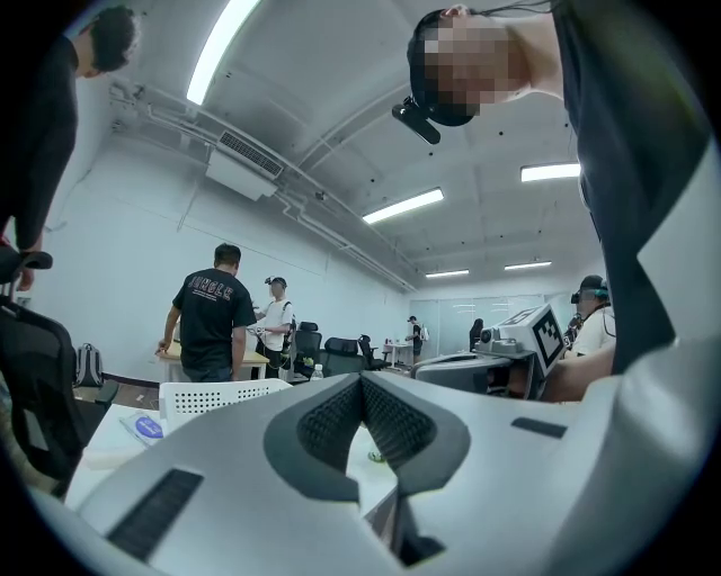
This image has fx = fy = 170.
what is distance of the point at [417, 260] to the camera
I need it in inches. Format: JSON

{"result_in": 216.2}

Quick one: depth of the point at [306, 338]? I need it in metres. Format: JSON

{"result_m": 2.967}

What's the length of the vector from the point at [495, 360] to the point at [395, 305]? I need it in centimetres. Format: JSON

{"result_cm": 592.8}

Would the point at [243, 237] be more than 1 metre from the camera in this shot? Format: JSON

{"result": true}

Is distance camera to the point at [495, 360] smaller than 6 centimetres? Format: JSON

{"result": false}

